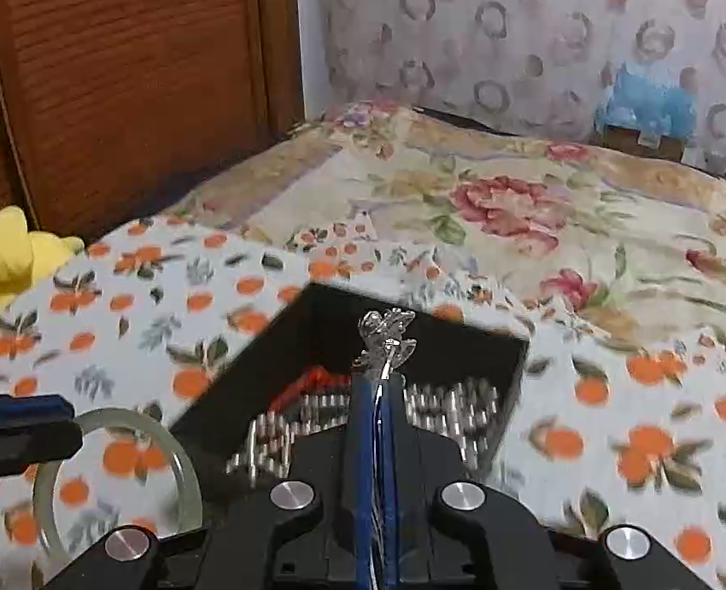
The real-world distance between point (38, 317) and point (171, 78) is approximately 85.1 centimeters.
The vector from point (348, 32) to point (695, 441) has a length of 224.2 centimeters.
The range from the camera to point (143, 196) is 107.6 centimeters.
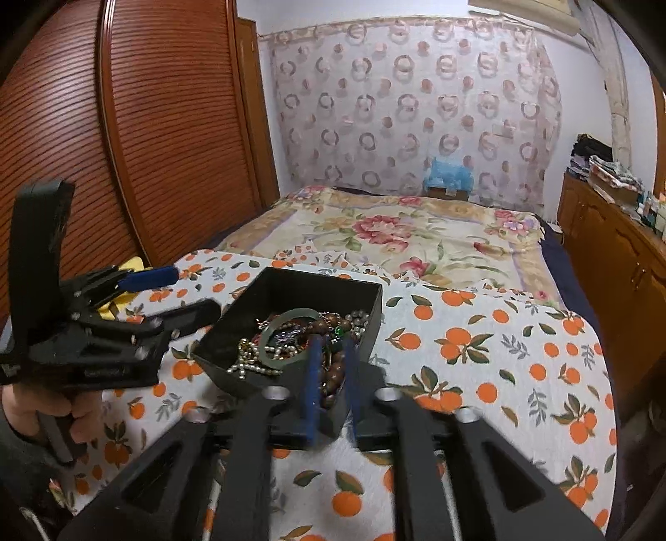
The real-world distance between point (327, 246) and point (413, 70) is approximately 156.1 centimeters.
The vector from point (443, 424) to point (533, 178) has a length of 211.6 centimeters.
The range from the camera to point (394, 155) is 179.0 centimeters.
